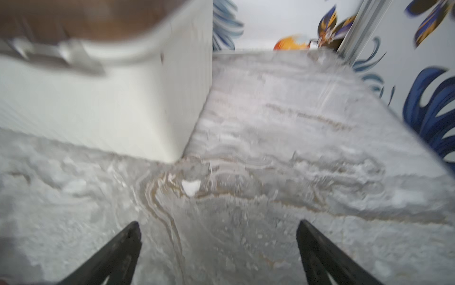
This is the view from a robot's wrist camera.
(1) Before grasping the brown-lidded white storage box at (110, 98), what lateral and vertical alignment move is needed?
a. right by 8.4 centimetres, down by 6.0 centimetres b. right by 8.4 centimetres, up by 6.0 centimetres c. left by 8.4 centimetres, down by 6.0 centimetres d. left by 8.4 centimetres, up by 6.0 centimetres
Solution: d. left by 8.4 centimetres, up by 6.0 centimetres
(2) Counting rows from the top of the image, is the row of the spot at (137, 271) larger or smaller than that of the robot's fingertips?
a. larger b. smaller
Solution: a. larger
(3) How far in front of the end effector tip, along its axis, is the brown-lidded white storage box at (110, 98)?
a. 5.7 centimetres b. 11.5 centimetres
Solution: a. 5.7 centimetres
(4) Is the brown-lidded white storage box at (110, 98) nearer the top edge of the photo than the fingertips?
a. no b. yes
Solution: b. yes
